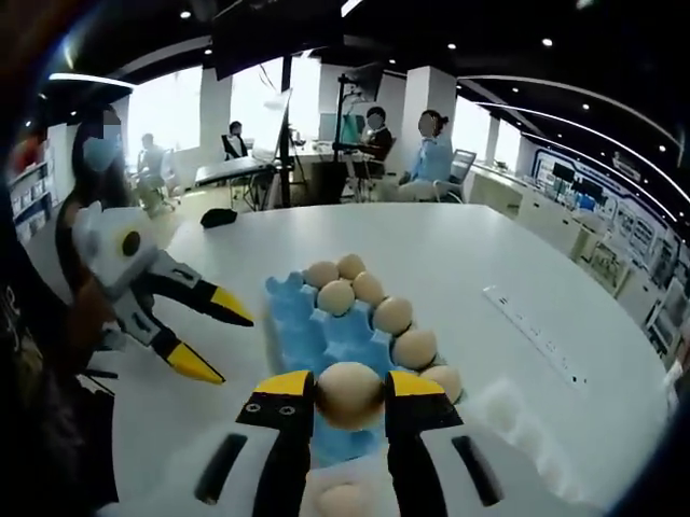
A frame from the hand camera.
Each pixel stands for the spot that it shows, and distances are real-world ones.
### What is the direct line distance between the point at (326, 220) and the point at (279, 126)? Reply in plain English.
The segment joining the point at (326, 220) and the point at (279, 126) has a length of 34.0cm.

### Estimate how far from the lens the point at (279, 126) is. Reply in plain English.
The depth of the point at (279, 126) is 56.2cm.

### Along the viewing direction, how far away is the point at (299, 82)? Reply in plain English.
The camera sees the point at (299, 82) at a depth of 312.3cm.

